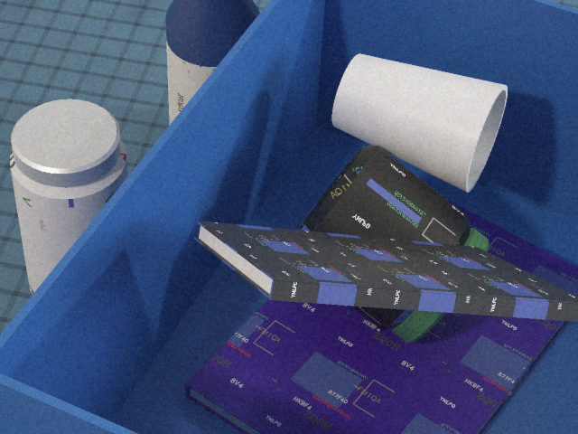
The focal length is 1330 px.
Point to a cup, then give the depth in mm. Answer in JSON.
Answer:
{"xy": [422, 116], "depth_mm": 790}

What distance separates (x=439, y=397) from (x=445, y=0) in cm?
25.5

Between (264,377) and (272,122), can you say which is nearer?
(264,377)

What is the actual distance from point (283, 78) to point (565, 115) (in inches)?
7.41

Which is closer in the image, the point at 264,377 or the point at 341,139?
the point at 264,377

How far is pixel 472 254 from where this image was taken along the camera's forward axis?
0.755 meters

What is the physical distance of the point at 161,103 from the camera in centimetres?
100.5

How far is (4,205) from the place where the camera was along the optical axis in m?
0.926

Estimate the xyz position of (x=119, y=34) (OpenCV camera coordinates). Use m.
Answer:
(-0.135, -0.145, 1.058)

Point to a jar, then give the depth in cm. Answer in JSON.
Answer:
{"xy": [62, 177], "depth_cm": 76.2}

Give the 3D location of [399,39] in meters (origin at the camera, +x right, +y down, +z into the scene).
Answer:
(0.075, -0.120, 0.899)

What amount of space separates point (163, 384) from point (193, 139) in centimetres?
16.0

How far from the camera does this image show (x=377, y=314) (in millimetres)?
794

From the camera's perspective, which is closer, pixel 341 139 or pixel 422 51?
pixel 422 51

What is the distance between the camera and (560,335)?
2.827ft

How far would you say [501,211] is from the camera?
0.937 meters

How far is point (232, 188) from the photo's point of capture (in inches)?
33.93

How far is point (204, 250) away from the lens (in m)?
0.853

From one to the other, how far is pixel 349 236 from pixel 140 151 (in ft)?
0.887
